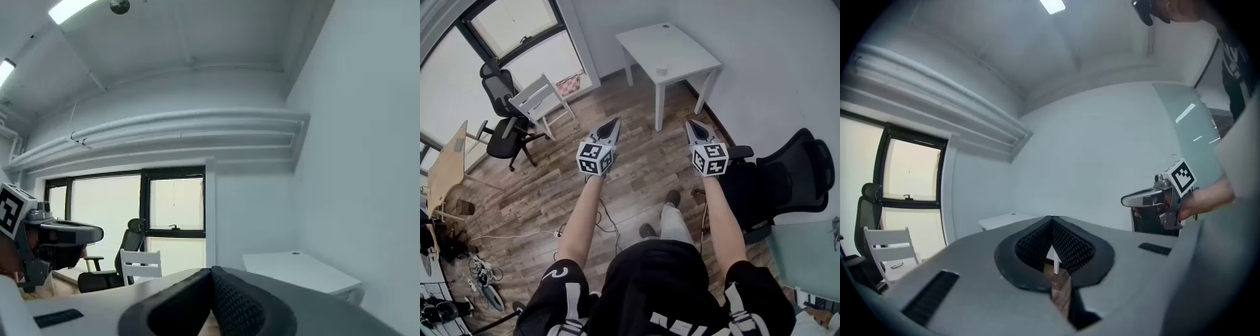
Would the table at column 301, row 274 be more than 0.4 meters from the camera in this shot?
Yes.

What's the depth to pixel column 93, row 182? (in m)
2.11 meters.

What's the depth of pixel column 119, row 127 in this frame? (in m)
1.36 meters.

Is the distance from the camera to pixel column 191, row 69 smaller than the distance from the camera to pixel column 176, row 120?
No.

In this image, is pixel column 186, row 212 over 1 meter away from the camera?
Yes.

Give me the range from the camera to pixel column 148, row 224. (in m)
1.82 meters.

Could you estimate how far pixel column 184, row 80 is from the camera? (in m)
1.96 meters.

